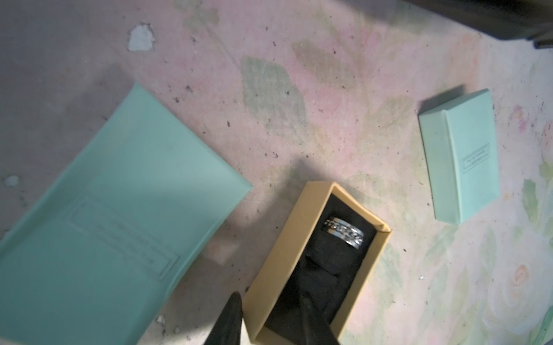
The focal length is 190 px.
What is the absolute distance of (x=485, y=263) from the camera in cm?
18.2

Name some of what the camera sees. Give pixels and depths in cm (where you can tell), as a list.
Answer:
- black foam (323, 269): 9.9 cm
- mint-green cover (119, 209): 6.5 cm
- open box (287, 239)

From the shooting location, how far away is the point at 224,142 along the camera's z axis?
95mm

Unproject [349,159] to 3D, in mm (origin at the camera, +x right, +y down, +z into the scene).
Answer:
(49, -14, 120)

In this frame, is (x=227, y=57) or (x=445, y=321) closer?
(x=227, y=57)

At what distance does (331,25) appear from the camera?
10.8 cm

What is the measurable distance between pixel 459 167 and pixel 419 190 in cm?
2.6

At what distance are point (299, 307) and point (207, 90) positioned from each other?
0.106m

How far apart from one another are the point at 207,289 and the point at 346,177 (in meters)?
0.098

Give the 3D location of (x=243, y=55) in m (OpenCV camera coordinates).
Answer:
(-0.013, -0.060, 0.095)

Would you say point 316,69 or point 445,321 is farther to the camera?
point 445,321

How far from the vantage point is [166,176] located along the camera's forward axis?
69mm

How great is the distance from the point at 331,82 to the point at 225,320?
0.401ft

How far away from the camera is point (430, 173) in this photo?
0.144 m

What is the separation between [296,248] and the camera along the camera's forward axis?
90 mm

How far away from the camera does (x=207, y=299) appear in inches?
3.91

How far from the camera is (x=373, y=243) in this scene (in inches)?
4.23

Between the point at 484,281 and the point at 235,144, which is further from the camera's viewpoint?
the point at 484,281
